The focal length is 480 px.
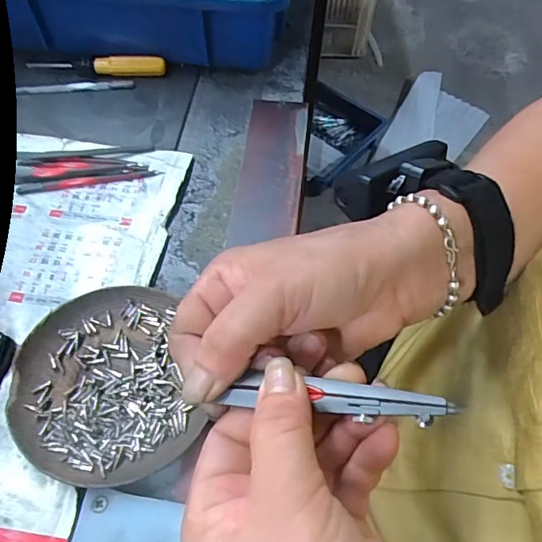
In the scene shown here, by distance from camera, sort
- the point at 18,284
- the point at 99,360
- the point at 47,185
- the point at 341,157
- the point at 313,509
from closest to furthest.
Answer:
1. the point at 313,509
2. the point at 99,360
3. the point at 18,284
4. the point at 47,185
5. the point at 341,157

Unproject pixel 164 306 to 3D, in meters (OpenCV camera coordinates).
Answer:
(-0.068, 0.022, 0.306)

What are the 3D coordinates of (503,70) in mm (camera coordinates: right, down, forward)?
(729, -627, 1513)

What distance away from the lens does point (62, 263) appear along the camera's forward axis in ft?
1.104

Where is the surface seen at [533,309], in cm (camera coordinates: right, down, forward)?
(12.4, 1.8, 22.8)

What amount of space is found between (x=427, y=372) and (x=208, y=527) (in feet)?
0.708

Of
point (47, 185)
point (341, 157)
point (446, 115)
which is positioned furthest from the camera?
point (446, 115)

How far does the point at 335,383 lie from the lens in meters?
0.191

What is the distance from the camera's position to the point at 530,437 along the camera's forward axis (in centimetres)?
21.6

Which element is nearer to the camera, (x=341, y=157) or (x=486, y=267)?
(x=486, y=267)

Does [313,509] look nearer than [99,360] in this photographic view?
Yes

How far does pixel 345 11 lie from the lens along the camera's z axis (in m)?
1.450

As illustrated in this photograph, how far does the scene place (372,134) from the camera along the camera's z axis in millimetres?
1264

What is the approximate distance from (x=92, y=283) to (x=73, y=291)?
13 mm

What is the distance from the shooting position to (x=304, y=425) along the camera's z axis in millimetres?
170

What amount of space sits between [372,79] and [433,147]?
4.313ft

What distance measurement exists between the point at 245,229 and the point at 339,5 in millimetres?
1336

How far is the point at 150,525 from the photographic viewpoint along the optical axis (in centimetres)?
24.3

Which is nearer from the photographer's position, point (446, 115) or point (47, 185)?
point (47, 185)

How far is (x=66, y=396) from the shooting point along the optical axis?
11.00 inches

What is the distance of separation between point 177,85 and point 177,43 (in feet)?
0.115

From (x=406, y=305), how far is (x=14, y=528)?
229mm

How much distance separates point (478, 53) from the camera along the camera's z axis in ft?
5.135
